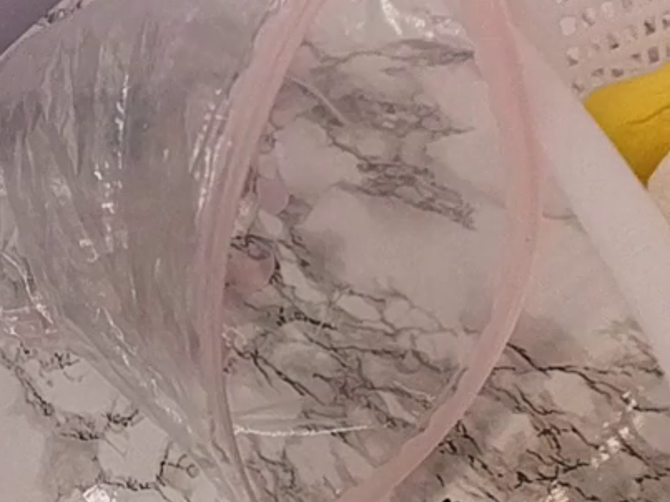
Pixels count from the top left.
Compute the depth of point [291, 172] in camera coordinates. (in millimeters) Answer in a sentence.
As far as I can tell, point [291, 172] is 294 mm from the camera.
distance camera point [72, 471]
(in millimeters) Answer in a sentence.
Point [72, 471] sits 237 mm from the camera.
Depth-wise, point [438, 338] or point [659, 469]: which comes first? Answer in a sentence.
Comparing how far point [438, 338] and point [659, 469] are from the camera, the nearer is point [659, 469].
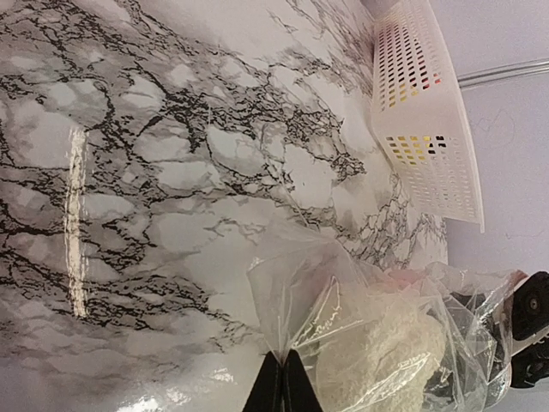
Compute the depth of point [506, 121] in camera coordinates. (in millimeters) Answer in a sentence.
As far as I can tell, point [506, 121] is 611 mm from the camera.
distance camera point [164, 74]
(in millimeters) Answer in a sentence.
Point [164, 74] sits 115 mm from the camera.
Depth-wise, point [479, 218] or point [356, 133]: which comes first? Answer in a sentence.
Comparing how far point [479, 218] and point [356, 133] are from the camera, the nearer is point [356, 133].
